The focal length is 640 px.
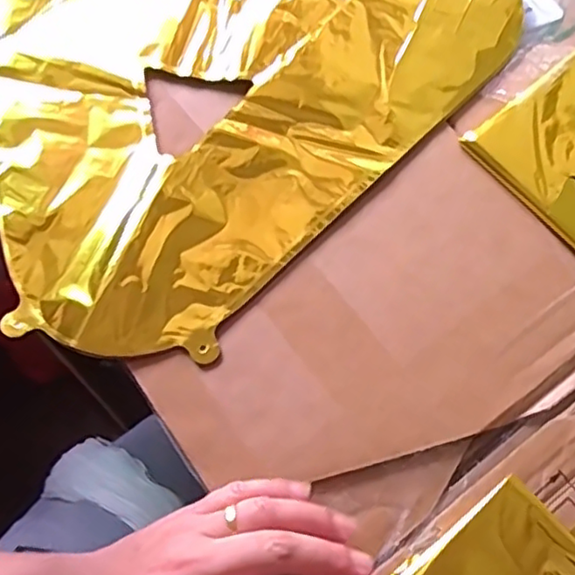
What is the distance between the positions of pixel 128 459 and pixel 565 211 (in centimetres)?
41.3

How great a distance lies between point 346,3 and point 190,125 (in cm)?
14.3

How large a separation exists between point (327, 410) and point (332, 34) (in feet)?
0.852

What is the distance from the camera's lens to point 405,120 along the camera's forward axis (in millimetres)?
418

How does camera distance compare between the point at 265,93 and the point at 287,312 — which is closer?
the point at 287,312

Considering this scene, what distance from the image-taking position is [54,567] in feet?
0.958

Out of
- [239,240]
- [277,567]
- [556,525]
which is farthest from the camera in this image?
[239,240]

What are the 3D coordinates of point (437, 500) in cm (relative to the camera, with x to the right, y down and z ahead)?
(7.9, 11.2, 32.9)

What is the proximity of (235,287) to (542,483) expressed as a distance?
19.8 centimetres

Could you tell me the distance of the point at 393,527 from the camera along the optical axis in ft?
1.061

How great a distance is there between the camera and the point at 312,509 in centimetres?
29.9

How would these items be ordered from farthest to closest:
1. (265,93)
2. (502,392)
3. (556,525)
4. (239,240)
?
(265,93), (239,240), (502,392), (556,525)

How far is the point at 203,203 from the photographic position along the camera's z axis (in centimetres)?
39.0

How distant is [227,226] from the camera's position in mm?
384

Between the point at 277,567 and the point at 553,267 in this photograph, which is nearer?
the point at 277,567

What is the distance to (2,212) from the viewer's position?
1.315 ft

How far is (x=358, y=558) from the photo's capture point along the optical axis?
0.289m

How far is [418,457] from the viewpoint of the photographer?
1.094ft

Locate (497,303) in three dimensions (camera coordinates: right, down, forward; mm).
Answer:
(122, 9, 365)

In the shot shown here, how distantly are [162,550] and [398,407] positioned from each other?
140 millimetres

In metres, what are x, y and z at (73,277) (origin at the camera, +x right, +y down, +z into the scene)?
(-0.122, -0.005, 0.375)

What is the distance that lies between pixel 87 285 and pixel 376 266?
166 millimetres
